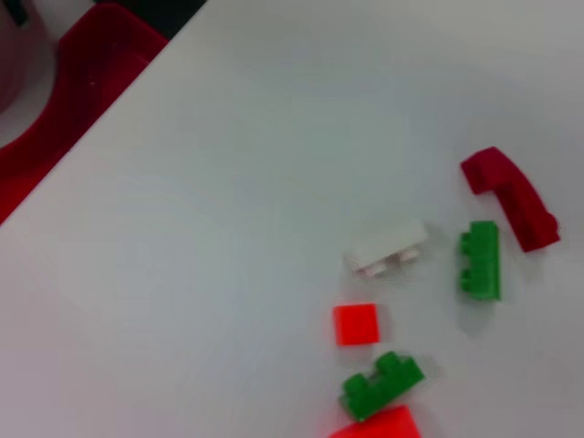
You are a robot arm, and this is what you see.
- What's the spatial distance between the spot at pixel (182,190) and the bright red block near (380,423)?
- around 12.0 cm
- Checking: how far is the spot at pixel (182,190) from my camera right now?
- around 23.0 cm
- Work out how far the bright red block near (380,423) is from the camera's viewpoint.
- around 20.7 cm
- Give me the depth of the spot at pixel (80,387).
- around 21.0 cm
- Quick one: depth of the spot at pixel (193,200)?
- around 23.0 cm
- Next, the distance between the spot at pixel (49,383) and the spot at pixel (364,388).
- around 11.8 cm
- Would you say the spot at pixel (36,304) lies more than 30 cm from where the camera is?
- nope
